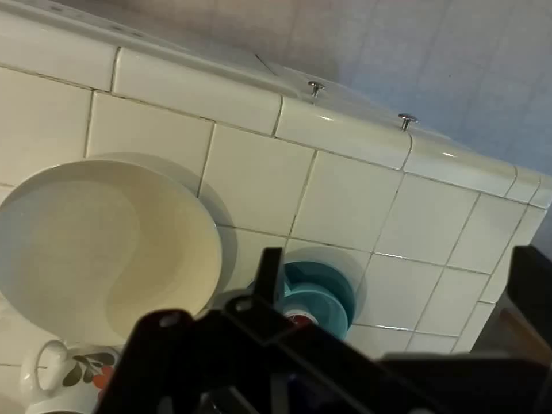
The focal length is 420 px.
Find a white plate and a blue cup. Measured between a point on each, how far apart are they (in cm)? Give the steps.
White plate: pixel (91, 242), depth ≈ 44.2 cm
Blue cup: pixel (330, 309), depth ≈ 47.8 cm
Offset in the image plane ≈ 26.3 cm
Depth offset = 47.8 − 44.2 = 3.6 cm
Distance = √(offset in the image plane² + depth offset²) = √(26.3² + 3.6²) = 26.5 cm
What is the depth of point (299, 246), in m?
0.505
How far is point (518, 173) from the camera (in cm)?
53.6
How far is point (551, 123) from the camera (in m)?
1.555
